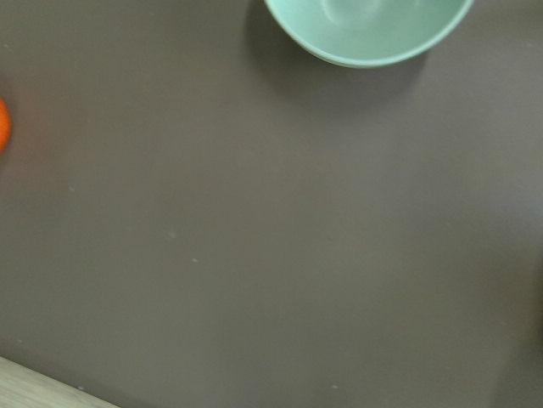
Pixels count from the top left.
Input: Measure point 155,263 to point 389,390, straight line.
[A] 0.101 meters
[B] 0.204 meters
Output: B
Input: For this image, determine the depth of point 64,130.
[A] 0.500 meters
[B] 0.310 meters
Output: B
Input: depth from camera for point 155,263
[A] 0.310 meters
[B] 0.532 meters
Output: A
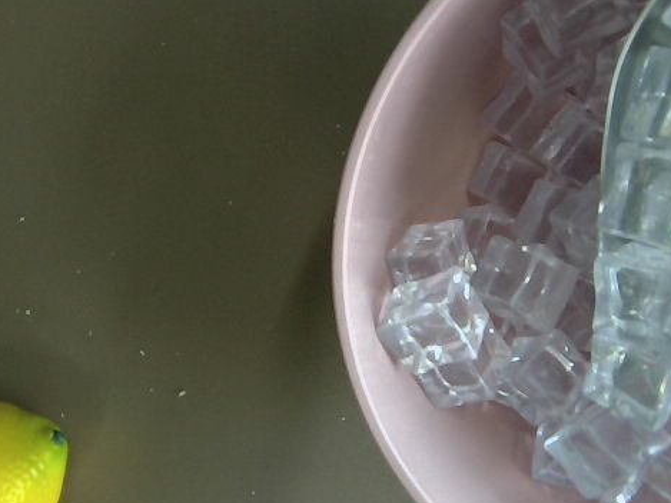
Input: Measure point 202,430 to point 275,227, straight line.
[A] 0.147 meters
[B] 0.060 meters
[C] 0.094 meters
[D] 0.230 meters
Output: C
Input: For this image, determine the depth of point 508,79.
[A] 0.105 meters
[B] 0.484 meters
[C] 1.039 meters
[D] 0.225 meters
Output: D
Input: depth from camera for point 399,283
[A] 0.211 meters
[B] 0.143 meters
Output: A
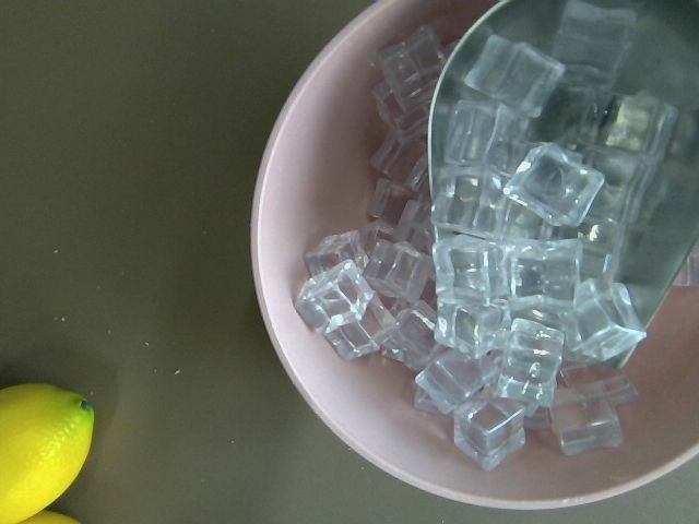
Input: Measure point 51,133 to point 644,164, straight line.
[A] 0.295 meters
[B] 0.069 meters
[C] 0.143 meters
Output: A
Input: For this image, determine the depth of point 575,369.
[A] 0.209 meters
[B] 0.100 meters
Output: A
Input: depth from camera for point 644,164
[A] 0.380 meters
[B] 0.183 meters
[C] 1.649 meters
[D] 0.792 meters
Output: B
